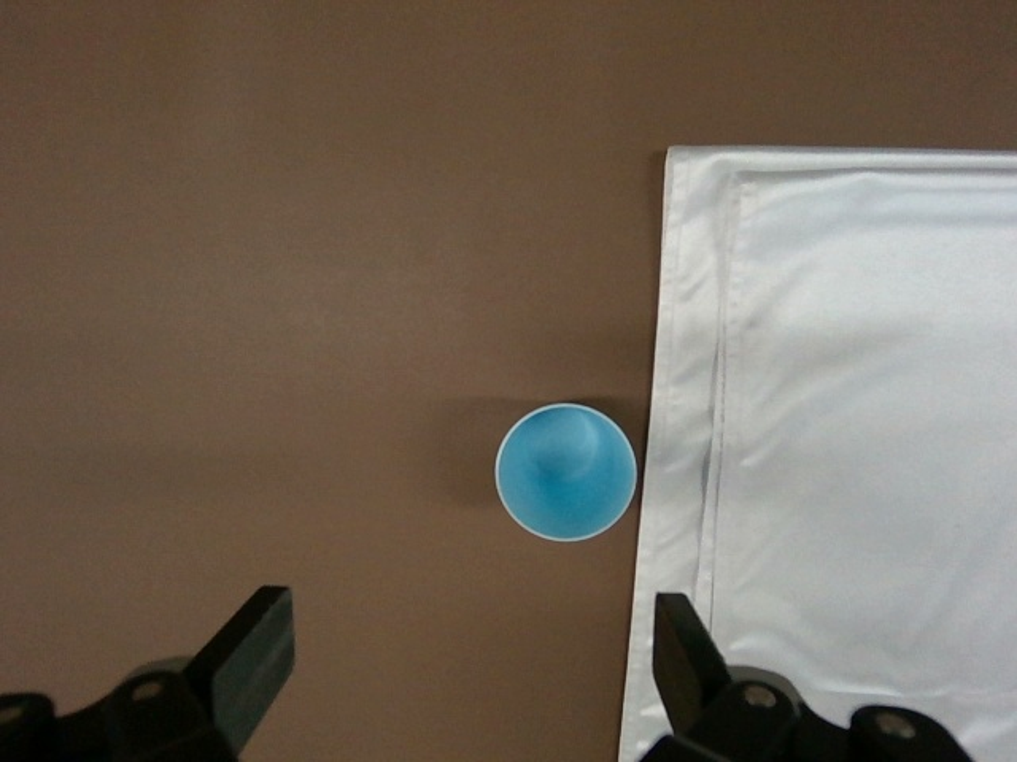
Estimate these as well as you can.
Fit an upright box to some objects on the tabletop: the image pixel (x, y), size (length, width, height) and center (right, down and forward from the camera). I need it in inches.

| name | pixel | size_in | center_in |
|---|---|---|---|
| blue cup | [566, 472] | [3.2, 2.7, 2.7] | [1.3, 2.1, 15.1] |

